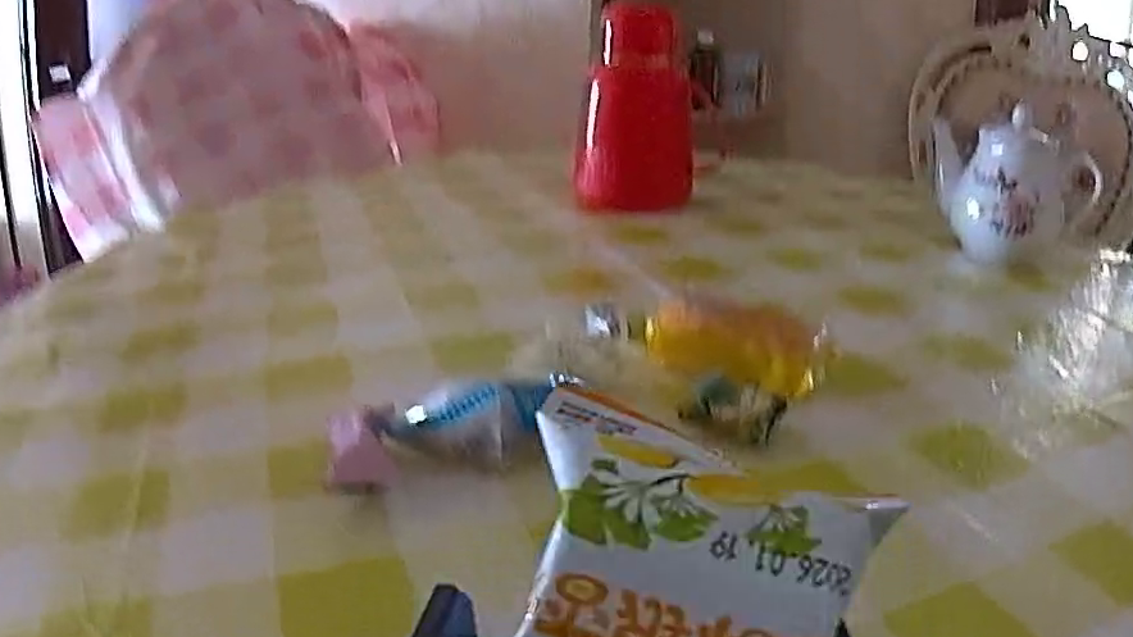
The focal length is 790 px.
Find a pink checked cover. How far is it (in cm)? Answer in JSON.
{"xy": [228, 107], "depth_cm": 115.5}
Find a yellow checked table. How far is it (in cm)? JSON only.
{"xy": [126, 465], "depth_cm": 36.8}
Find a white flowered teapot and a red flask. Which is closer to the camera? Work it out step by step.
White flowered teapot: at (1017, 196), depth ≈ 72.1 cm
Red flask: at (638, 132), depth ≈ 82.4 cm
Depths: 72.1 < 82.4
Answer: white flowered teapot
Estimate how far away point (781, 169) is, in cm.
112.0
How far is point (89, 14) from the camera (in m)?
1.800
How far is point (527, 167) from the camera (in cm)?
107.8
